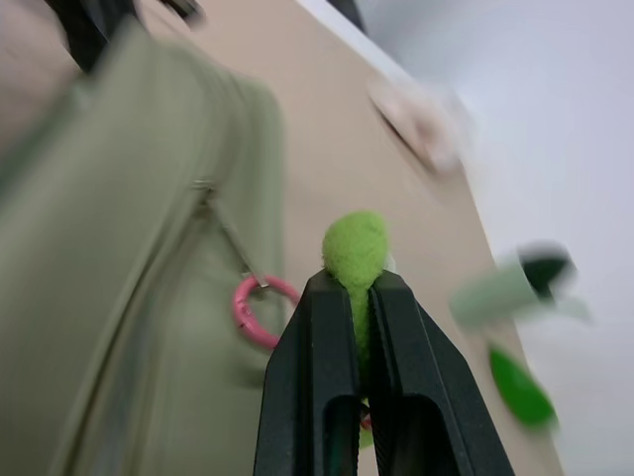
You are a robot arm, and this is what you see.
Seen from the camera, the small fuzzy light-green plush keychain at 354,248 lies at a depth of 8.3 cm.
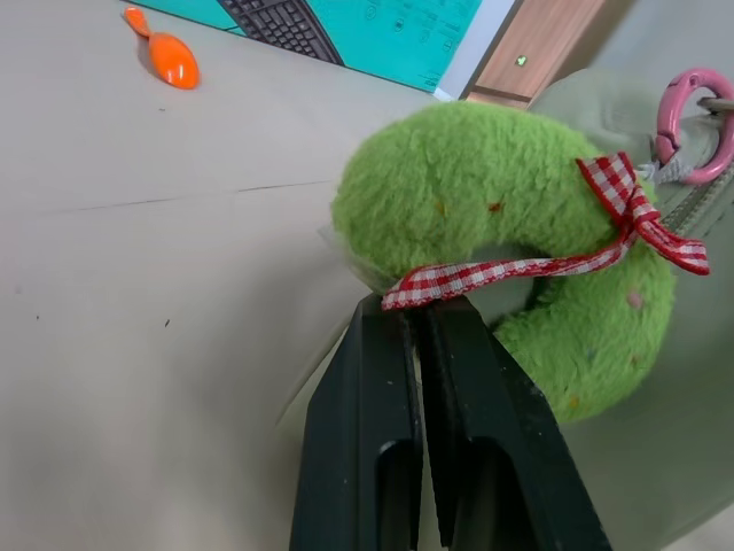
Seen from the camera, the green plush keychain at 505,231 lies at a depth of 9.1 cm.
